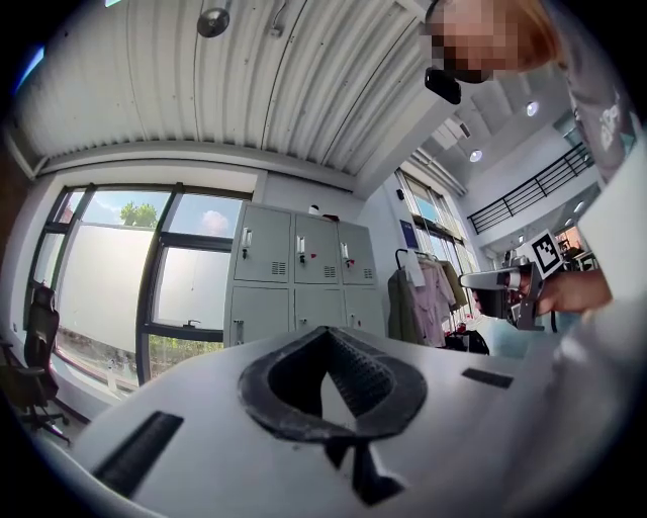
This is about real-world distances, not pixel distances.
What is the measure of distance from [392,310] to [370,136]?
72.20 inches

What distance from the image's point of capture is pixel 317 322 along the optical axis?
0.733 metres

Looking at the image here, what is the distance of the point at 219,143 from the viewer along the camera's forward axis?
1244mm

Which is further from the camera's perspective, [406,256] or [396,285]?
[406,256]

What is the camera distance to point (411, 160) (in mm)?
3658

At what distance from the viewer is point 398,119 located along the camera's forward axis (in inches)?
47.32

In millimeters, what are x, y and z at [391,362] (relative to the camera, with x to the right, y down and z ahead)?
(33, 54, 63)

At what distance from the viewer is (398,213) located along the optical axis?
2230mm

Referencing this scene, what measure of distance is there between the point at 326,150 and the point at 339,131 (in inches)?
10.74

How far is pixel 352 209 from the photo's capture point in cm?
182.1

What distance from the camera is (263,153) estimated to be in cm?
143.4

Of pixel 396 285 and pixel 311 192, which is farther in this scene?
pixel 311 192

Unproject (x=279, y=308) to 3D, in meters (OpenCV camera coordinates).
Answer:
(-0.215, 0.249, 0.680)

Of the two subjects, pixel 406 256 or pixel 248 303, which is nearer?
pixel 248 303

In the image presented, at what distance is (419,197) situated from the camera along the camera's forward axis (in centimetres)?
367.2

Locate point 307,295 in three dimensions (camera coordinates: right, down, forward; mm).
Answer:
(-89, 208, 761)

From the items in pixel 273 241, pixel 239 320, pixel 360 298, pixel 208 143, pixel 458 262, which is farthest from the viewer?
pixel 458 262

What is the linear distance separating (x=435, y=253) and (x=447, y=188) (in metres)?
3.559

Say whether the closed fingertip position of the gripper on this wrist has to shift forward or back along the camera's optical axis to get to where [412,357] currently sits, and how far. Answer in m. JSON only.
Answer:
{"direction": "back", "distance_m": 0.046}

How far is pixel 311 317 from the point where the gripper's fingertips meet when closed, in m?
0.676

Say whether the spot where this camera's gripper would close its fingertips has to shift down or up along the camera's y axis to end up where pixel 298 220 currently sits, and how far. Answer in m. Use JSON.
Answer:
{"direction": "up", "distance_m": 0.266}

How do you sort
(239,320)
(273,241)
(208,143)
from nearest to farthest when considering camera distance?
(239,320), (273,241), (208,143)

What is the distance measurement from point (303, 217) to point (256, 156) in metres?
1.113

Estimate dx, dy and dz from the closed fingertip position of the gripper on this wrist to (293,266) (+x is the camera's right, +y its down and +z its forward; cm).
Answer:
(-17.3, 0.6, 67.5)

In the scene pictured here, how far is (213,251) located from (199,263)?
0.588 feet

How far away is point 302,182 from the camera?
1682 mm

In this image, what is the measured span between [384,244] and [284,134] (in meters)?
1.692
